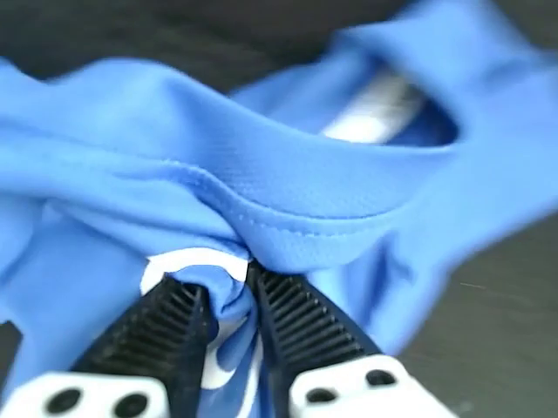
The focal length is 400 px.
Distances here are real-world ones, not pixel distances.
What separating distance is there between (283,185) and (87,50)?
0.068 meters

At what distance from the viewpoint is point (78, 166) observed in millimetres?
104

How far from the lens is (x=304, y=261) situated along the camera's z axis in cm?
11.3

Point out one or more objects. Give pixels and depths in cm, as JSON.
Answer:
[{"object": "blue shirt", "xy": [305, 192], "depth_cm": 10.8}]

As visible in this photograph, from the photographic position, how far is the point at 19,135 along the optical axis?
10.1 cm

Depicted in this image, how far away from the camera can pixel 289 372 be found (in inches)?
3.23

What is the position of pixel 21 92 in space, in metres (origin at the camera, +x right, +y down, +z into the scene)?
(-0.064, -0.029, 0.103)

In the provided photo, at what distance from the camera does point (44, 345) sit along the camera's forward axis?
119mm

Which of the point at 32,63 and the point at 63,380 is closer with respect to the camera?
the point at 63,380

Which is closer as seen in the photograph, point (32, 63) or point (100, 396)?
point (100, 396)

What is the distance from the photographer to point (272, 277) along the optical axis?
0.374 feet

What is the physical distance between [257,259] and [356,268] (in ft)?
0.111

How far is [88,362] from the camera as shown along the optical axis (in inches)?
3.11

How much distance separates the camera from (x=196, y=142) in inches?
4.20

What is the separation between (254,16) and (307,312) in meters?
0.081

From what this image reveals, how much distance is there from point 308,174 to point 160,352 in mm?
56

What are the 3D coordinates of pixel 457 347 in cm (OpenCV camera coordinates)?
(8.6, 6.6, 18.3)
